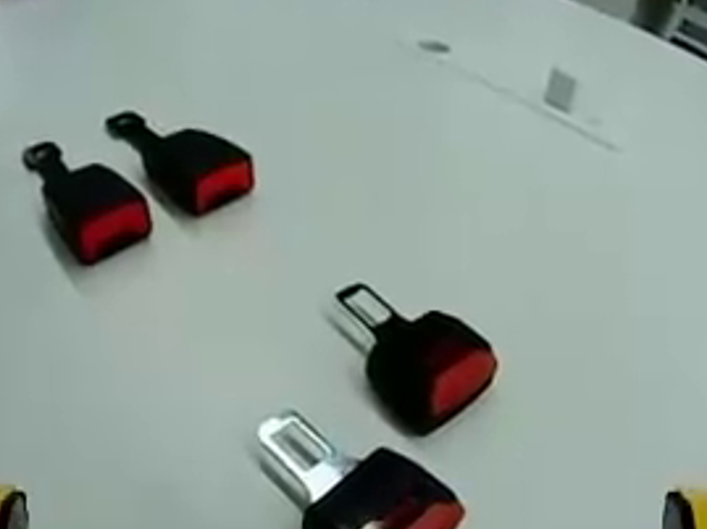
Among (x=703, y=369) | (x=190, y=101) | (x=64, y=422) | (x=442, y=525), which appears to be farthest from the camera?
(x=190, y=101)

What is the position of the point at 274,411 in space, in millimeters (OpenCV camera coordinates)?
(-38, 71, 261)

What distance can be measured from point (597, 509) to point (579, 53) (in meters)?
0.802

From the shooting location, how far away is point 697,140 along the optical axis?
63.9 centimetres

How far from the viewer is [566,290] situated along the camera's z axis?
361 mm

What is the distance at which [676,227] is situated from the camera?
1.493ft

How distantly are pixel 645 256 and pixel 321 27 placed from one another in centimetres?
53.4

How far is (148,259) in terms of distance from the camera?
32.9cm

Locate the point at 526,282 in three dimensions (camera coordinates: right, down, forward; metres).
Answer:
(0.116, 0.012, 0.362)

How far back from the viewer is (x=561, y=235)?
16.20 inches

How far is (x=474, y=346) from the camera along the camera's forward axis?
269mm

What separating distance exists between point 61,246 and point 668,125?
2.390 feet

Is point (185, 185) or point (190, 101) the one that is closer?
point (185, 185)

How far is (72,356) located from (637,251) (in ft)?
1.347

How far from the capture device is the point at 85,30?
649mm

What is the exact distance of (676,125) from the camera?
66.6 cm

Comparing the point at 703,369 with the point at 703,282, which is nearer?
the point at 703,369

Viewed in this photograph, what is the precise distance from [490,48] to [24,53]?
64.0 centimetres

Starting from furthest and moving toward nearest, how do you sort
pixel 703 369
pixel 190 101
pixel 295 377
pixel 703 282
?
pixel 190 101 > pixel 703 282 > pixel 703 369 > pixel 295 377

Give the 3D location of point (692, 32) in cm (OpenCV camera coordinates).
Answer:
(203.0, -135.8, 266.6)

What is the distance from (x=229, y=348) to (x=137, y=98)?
32.8 cm

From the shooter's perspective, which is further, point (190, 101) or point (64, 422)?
point (190, 101)

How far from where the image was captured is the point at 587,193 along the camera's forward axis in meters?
0.469
